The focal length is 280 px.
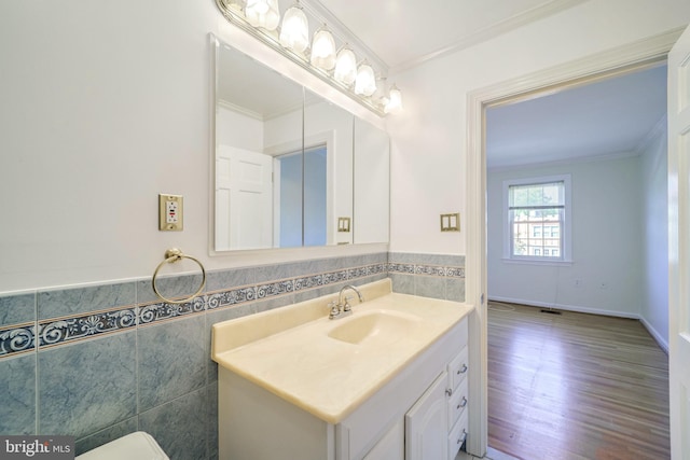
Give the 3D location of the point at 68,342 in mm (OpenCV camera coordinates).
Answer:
(-697, 283, 704)

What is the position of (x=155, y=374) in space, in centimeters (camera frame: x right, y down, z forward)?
(-57, 44, 85)

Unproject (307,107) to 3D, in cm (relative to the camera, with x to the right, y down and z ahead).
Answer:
(-18, -59, 135)

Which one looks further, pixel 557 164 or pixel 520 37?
pixel 557 164

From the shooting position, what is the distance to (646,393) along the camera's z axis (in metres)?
2.14

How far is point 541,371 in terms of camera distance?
8.21 ft

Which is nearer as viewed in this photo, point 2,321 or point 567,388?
point 2,321

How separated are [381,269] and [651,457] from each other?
1807mm

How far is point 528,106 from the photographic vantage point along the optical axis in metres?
2.54

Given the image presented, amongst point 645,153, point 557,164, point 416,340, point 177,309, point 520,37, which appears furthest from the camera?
point 557,164

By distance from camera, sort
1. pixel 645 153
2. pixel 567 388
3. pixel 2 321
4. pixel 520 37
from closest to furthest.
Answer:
pixel 2 321
pixel 520 37
pixel 567 388
pixel 645 153

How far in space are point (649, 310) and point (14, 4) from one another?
5.60 metres

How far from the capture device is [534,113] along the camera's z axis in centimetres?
270

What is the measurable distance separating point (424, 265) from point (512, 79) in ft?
3.67

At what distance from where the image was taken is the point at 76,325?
71cm

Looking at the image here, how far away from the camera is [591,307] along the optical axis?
4230 millimetres

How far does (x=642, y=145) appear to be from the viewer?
11.9 ft

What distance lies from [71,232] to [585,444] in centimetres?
265

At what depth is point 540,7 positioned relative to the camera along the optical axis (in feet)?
4.39

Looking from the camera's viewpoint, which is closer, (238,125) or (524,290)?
(238,125)

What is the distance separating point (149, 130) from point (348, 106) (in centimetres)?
109

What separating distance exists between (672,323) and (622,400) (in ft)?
5.04

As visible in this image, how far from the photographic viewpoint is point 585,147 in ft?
12.3
